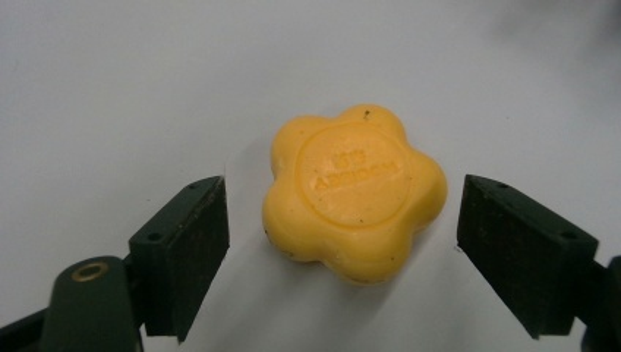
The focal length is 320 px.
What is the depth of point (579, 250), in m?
0.062
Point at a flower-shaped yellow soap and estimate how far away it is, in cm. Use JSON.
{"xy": [356, 194], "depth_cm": 10.0}
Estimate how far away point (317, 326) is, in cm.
11.5
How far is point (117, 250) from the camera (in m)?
0.126
